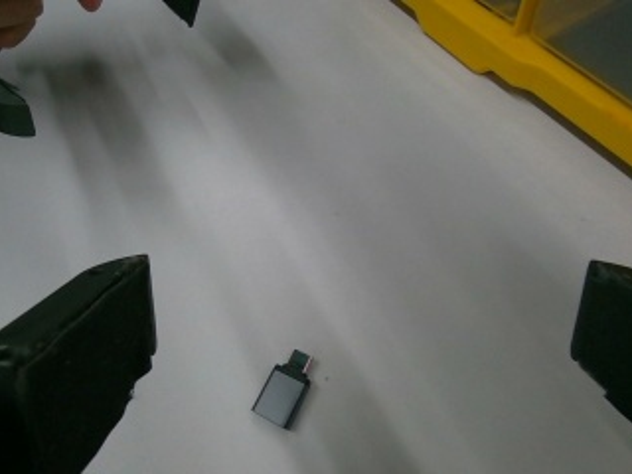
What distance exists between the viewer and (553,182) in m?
0.194

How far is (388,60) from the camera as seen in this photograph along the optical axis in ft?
0.819

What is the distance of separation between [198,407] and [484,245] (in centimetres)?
13.1

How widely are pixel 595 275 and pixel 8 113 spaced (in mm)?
177

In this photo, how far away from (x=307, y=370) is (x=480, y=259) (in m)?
0.084

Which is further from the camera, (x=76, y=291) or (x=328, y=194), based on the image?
(x=328, y=194)

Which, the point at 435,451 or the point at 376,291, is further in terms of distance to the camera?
the point at 376,291

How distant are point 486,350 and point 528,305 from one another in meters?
0.026

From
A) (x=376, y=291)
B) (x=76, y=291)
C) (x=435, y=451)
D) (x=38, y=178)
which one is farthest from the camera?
(x=38, y=178)

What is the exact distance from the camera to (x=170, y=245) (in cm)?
19.8

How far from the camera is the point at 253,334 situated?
0.171 metres

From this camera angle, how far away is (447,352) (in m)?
0.160

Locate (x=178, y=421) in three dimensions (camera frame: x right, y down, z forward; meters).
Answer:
(-0.050, 0.068, 0.157)

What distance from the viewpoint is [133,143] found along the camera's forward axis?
235mm

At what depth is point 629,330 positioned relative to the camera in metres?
0.076

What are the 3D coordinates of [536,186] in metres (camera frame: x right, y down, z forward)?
(0.100, -0.023, 0.194)

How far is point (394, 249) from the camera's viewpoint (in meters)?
0.185
